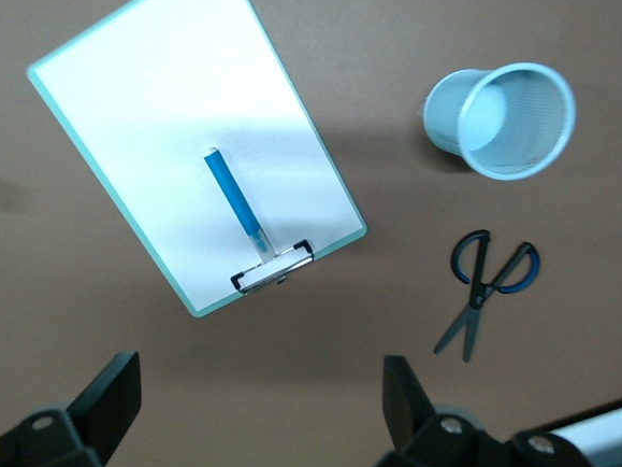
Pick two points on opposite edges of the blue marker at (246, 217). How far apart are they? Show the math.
Actual span ≈ 13.3 cm
Opposite edges: (210, 152), (270, 261)
Span in the image = √((270 − 210)² + (261 − 152)²) = 124 px
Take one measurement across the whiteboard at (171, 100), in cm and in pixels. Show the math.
Actual span ≈ 28.6 cm
Opposite edges: (122, 7), (258, 263)
Span in the image = √((258 − 122)² + (263 − 7)²) = 290 px
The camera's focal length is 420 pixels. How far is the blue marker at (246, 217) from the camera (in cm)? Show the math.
Depth = focal length × actual span / span in the image = 420 × 13.3 / 124 = 45.0 cm
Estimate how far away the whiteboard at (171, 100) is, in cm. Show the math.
Depth = focal length × actual span / span in the image = 420 × 28.6 / 290 = 41.4 cm
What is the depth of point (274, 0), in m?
0.388
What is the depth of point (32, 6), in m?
0.389
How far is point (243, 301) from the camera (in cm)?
47.7
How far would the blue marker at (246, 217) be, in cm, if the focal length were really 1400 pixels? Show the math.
Depth = focal length × actual span / span in the image = 1400 × 13.3 / 124 = 150.2 cm
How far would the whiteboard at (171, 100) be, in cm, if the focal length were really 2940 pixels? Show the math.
Depth = focal length × actual span / span in the image = 2940 × 28.6 / 290 = 289.9 cm
